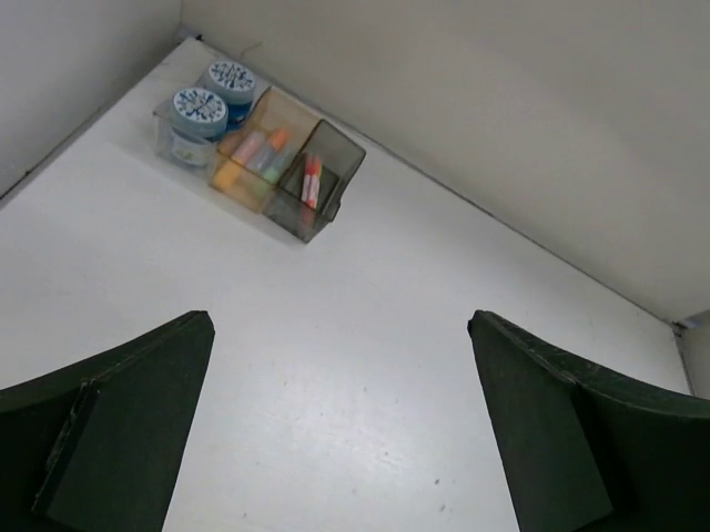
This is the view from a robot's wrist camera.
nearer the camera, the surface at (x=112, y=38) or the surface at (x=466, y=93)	the surface at (x=112, y=38)
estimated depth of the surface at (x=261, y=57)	70 centimetres
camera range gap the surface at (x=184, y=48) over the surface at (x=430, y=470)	15 centimetres
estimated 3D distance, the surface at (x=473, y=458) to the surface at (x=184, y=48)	70 centimetres
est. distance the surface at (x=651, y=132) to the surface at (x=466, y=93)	28 centimetres
